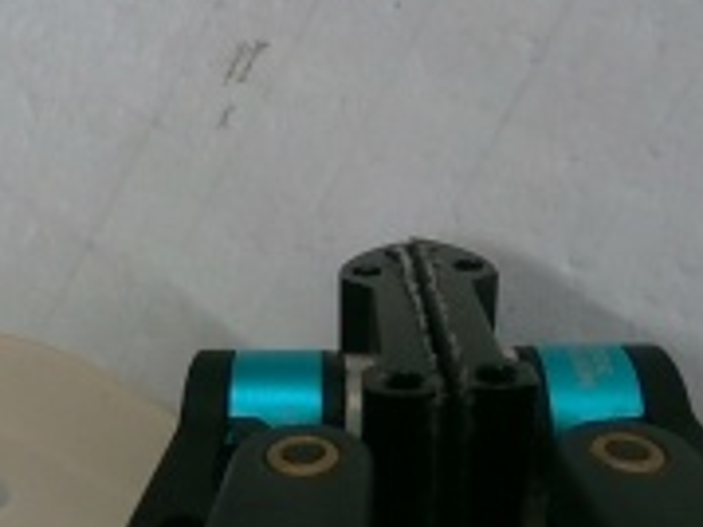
How far from the camera would you say the spot at (473, 454) is? Use inches.
approximately 2.8 inches

What's the camera depth reading for the spot at (253, 139)? Use inches.
approximately 5.2 inches

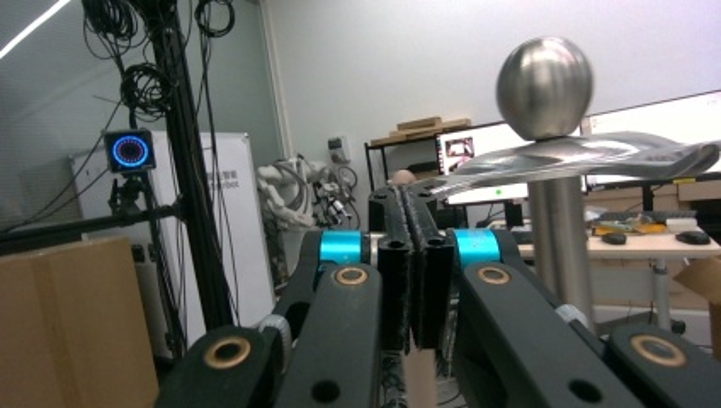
How far from the camera would you say the spot at (237, 51) is? Use inches.
approximately 131.8 inches

What's the camera depth reading for the spot at (602, 204)? Use inches.
approximately 76.0 inches

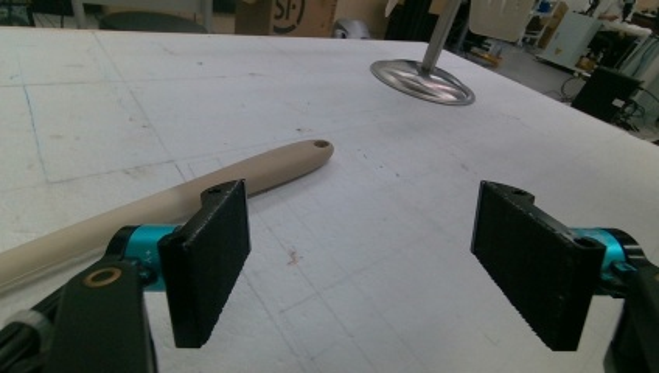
How far from the camera would you say the spot at (73, 69) is? Use inches.
approximately 11.2 inches

What's the camera depth reading for the spot at (320, 95)? Use inches.
approximately 14.1 inches

